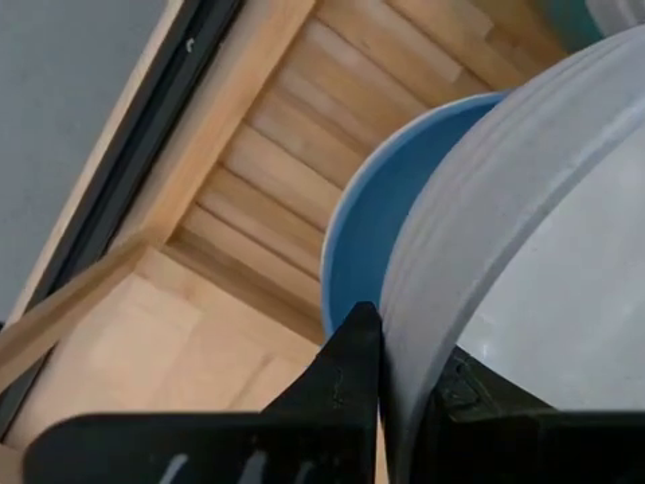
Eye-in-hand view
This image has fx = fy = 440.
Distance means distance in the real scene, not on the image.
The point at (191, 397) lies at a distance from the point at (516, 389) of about 256 mm.
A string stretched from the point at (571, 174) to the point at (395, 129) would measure 183 mm.
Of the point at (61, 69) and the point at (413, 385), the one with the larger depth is the point at (61, 69).
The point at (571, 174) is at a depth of 56 mm.
